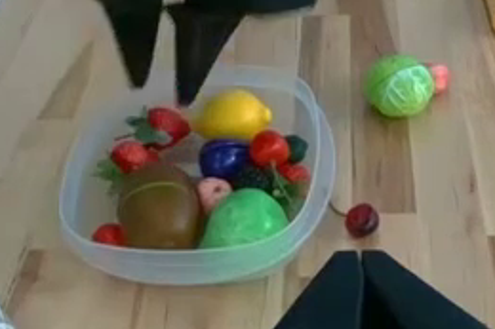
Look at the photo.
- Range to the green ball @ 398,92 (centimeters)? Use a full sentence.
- The distance from the camera to the green ball @ 398,92 is 44.8 centimeters.
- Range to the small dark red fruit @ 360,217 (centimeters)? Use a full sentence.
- The distance from the camera to the small dark red fruit @ 360,217 is 40.0 centimeters.
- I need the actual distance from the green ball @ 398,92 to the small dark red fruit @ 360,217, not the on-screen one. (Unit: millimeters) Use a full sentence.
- The estimated distance from the small dark red fruit @ 360,217 to the green ball @ 398,92 is 105 millimeters.
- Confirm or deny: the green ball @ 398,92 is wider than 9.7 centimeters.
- No.
